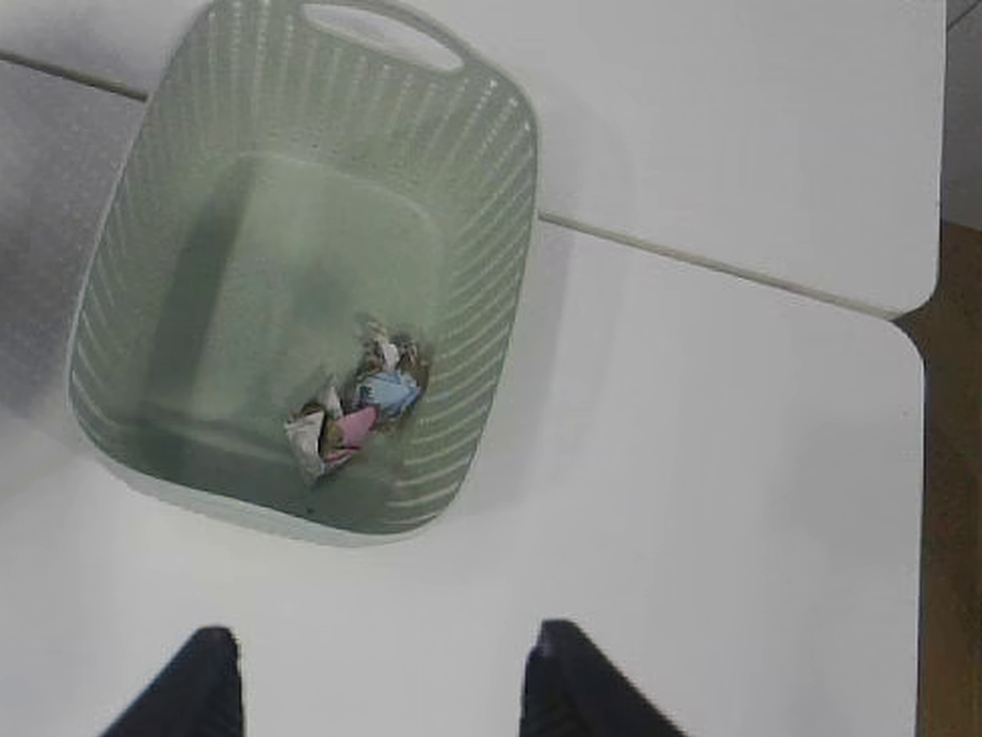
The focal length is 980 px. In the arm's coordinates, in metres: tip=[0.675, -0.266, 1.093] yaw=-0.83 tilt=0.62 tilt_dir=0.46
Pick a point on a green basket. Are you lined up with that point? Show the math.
Green basket: at (318, 180)
Where the gripper would land if lowered straight down: (227, 623)
Offset right in the picture ≈ 0.042 m
Offset up in the picture ≈ 0.210 m
Picture right, in the arm's axes = (cos(yaw), sin(yaw)) = (cos(-0.83), sin(-0.83)) = (0.675, -0.738)
Picture up, in the arm's axes = (-sin(yaw), cos(yaw)) = (0.738, 0.675)
Move = offset right * picture right + offset up * picture up = 0.042 * (0.675, -0.738) + 0.210 * (0.738, 0.675) = (0.183, 0.111) m
Target = tip + move = (0.675, -0.266) + (0.183, 0.111) = (0.858, -0.155) m
Distance to move = sqrt(0.183^2 + 0.111^2) = 0.214 m
Lined up (within 0.02 m)? 0.214 >= 0.02, so no
